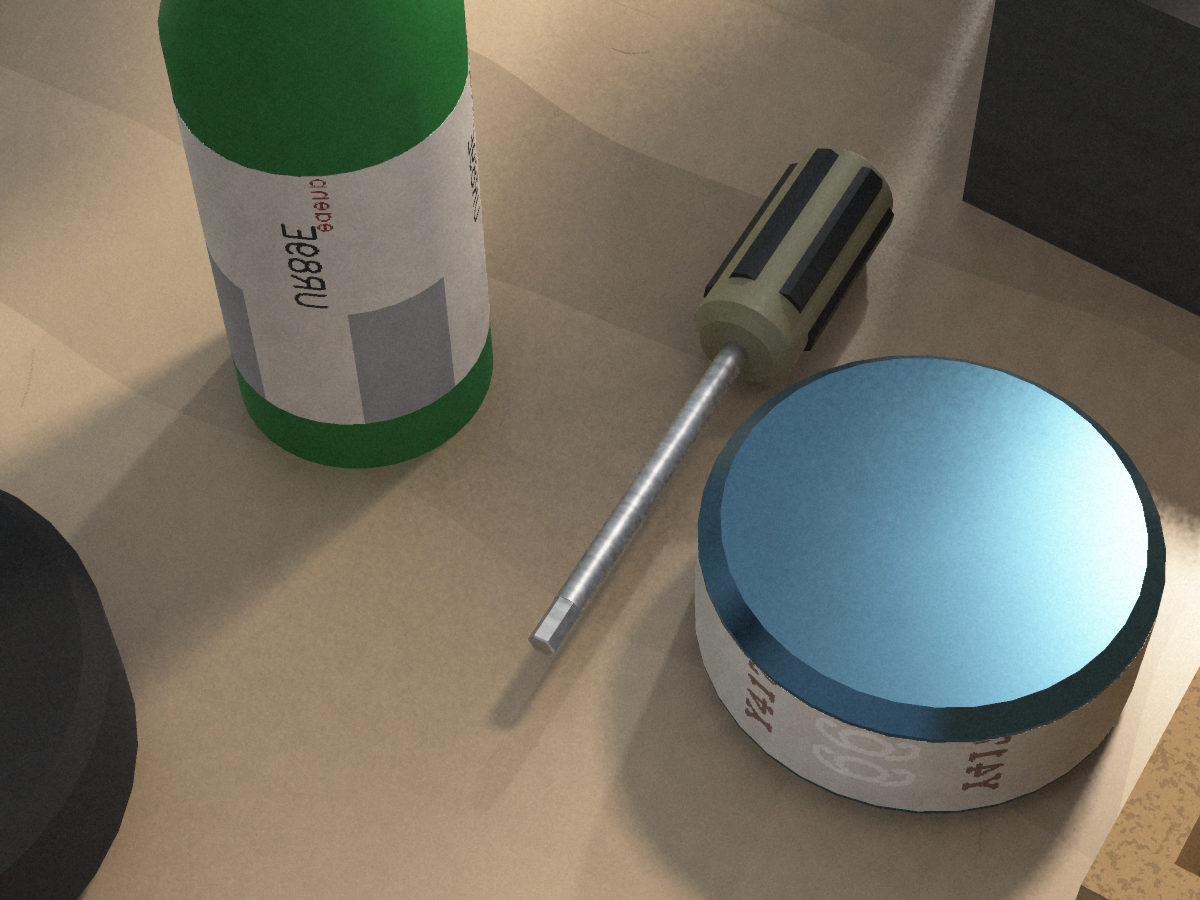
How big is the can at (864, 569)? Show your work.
True size: about 8.2 cm
Edges: (697, 527), (1148, 640)
Size in pixels = sqrt((1148 - 697)^2 + (640 - 527)^2) = 465 px
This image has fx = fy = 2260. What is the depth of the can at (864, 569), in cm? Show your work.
Depth = focal length * true size / size in pixels = 2260 * 8.2 / 465 = 39.9 cm
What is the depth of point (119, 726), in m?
0.403
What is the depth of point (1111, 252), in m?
0.485
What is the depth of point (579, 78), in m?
0.528
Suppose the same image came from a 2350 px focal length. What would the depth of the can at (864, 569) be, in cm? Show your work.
Depth = focal length * true size / size in pixels = 2350 * 8.2 / 465 = 41.4 cm
